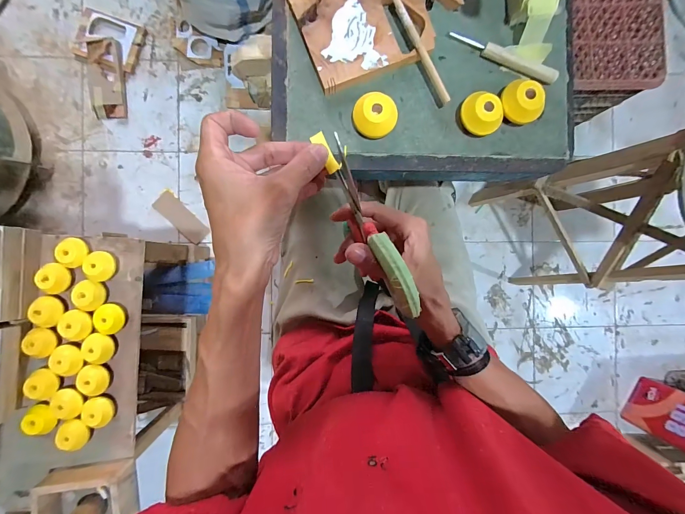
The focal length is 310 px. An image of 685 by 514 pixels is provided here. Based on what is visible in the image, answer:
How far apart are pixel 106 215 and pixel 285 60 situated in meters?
0.941

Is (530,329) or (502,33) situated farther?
(530,329)

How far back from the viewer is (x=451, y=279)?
468 millimetres

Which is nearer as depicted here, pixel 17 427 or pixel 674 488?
pixel 674 488

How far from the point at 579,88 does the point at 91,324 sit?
117.2 centimetres

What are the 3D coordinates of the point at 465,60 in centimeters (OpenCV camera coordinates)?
(14.7, -23.5, 37.2)

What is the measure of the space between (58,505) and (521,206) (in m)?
1.334

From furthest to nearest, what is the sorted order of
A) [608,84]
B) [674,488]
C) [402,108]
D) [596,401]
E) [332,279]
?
[596,401]
[608,84]
[332,279]
[402,108]
[674,488]

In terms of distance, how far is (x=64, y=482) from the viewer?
486 mm

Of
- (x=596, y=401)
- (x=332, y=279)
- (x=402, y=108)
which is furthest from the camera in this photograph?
(x=596, y=401)

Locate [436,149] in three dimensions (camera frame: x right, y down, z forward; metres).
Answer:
(0.111, -0.127, 0.367)

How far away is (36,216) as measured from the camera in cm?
95.6

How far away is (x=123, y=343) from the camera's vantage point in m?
0.523

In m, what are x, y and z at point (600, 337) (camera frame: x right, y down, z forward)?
(0.890, 0.278, 1.068)

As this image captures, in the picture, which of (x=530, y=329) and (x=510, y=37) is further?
(x=530, y=329)

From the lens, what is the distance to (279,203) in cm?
20.7

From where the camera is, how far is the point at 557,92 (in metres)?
0.375

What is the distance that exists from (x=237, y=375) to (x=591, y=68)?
3.354 ft

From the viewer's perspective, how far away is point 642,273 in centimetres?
66.7

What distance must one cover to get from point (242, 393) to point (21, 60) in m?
1.381

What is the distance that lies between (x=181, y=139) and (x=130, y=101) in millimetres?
192

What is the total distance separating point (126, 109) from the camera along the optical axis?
0.985 m

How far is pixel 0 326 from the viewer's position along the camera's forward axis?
1.517 ft
